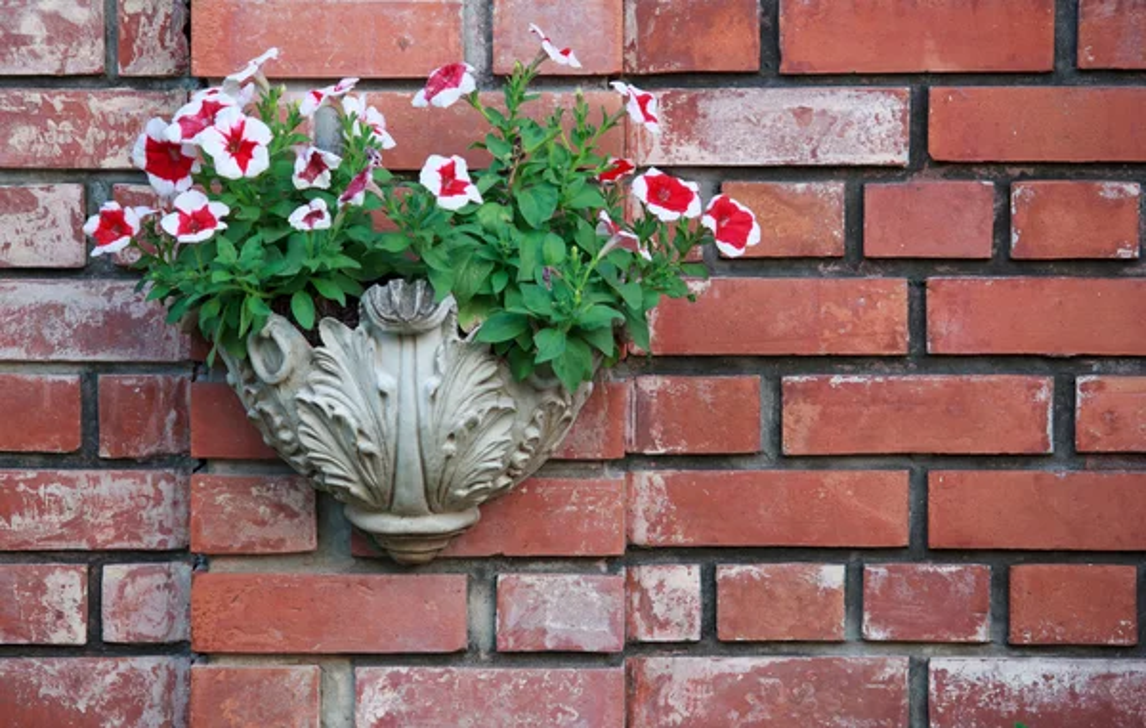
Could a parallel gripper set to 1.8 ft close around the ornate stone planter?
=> yes
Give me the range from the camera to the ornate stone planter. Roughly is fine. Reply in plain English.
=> The camera is separated from the ornate stone planter by 5 ft.
